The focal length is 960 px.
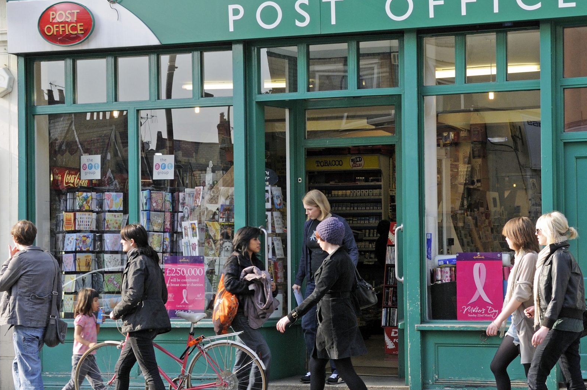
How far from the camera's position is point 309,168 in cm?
1189

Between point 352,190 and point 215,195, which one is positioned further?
point 352,190

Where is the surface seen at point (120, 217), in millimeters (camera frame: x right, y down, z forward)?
(-1835, 236, 10219)

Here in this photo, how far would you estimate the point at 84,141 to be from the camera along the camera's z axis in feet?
33.7

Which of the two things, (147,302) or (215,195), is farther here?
(215,195)

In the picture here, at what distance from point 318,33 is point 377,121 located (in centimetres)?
124

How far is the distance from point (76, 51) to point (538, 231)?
5.29m

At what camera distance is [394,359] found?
10506 millimetres

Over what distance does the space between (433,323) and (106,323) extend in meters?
3.31

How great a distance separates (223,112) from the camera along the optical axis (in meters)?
9.79

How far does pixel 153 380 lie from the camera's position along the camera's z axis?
8.08m

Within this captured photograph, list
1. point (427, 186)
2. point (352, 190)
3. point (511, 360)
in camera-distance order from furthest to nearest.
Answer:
point (352, 190) → point (427, 186) → point (511, 360)

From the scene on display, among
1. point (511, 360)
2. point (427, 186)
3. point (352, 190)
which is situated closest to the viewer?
point (511, 360)

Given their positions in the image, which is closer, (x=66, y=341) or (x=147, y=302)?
(x=147, y=302)

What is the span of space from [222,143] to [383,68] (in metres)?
1.82

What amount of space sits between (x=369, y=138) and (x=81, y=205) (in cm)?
318

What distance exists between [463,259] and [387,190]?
3.02m

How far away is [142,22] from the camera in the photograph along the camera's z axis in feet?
31.7

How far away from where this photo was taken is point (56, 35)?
32.4 feet

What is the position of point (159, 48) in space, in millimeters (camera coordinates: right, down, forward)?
(-1378, -1511, 9884)

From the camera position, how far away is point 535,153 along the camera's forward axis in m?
8.84

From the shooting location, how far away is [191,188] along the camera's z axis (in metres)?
10.0

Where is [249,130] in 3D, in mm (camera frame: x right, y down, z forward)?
(-438, -650, 9676)
